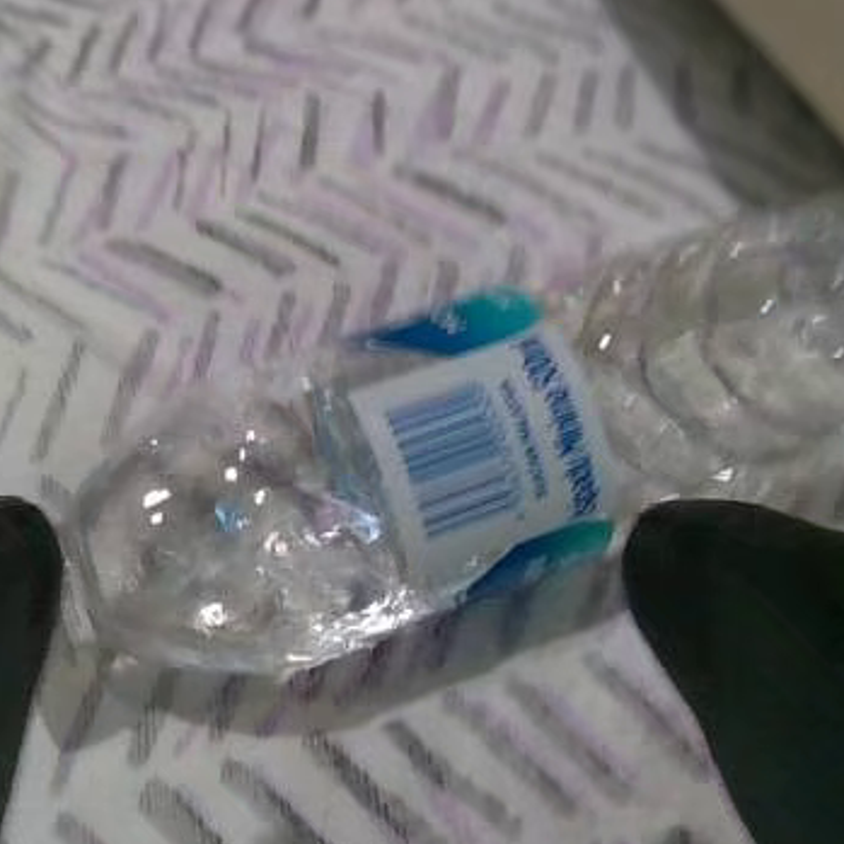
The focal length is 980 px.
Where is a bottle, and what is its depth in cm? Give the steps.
Position in the image: (467, 451)
Opposite edges: (476, 296), (570, 563)
Apparent size = √((570 - 476)² + (563 - 296)²) = 283 px
Real size ≈ 5.3 cm
Depth = focal length · real size / apparent size = 980 · 5.3 / 283 = 18.4 cm
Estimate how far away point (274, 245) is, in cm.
25.7
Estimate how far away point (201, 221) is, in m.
0.264
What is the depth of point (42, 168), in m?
0.280
